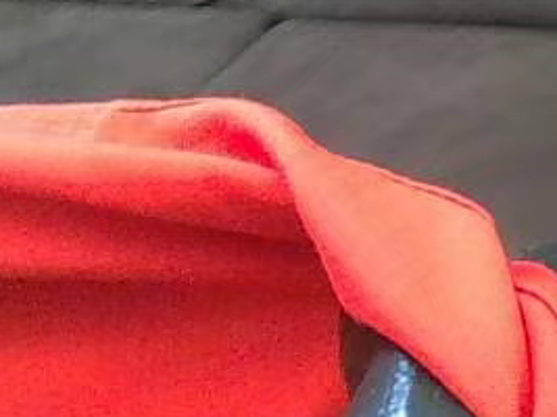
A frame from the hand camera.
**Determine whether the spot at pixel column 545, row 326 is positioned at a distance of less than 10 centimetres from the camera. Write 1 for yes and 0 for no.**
1

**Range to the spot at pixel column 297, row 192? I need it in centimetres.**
Close to 7.5 centimetres.

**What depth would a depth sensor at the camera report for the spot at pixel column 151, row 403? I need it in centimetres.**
Looks like 11.7 centimetres.

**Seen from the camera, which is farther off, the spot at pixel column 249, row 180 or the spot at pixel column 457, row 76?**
It would be the spot at pixel column 457, row 76.

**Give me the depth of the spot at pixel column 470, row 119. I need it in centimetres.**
Depth: 56.7 centimetres.

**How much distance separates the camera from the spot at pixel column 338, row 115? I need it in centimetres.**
About 60.8 centimetres.

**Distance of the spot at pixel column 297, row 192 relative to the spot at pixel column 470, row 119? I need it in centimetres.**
They're about 51.1 centimetres apart.

